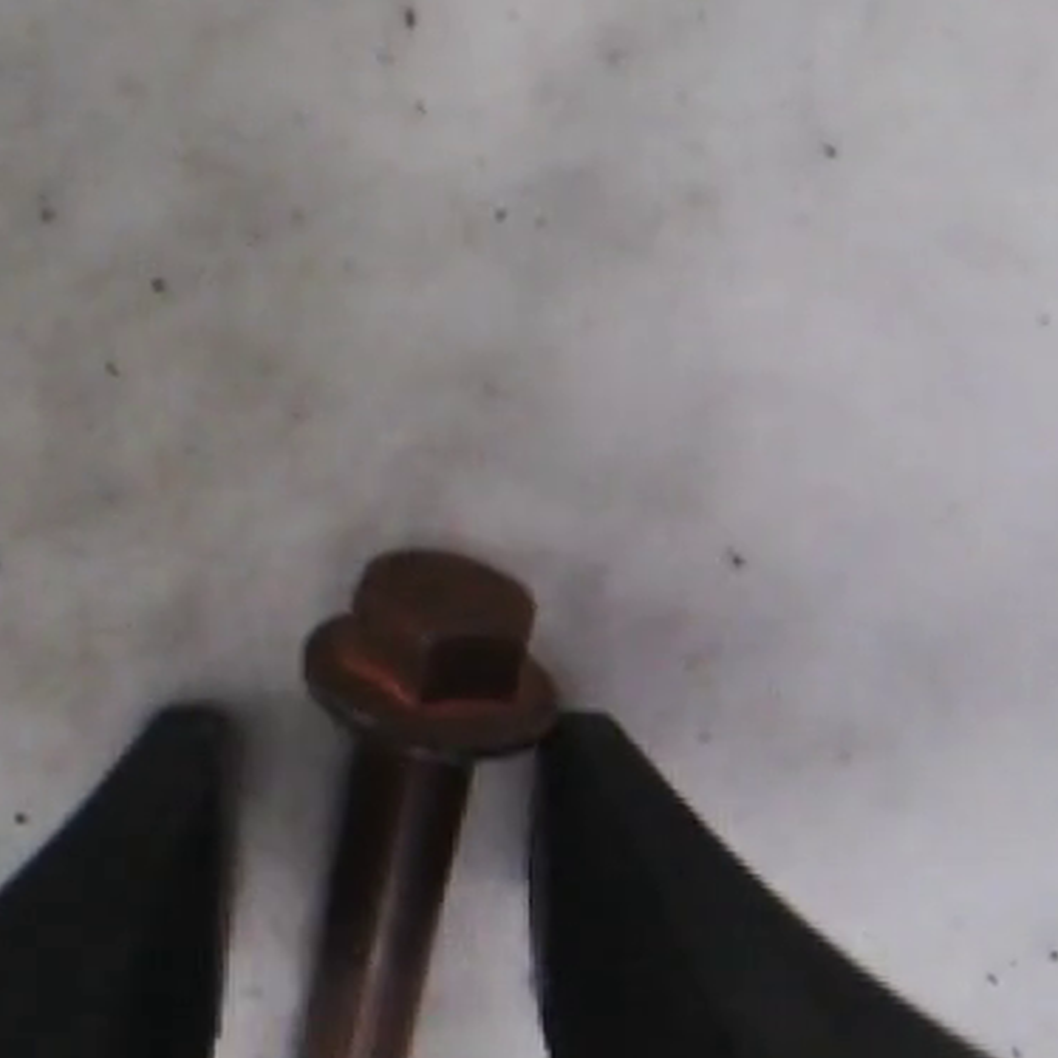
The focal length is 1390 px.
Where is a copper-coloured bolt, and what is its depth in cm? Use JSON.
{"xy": [403, 869], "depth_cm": 11.3}
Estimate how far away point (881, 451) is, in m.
0.121
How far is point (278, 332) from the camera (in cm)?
11.1
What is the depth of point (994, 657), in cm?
12.9
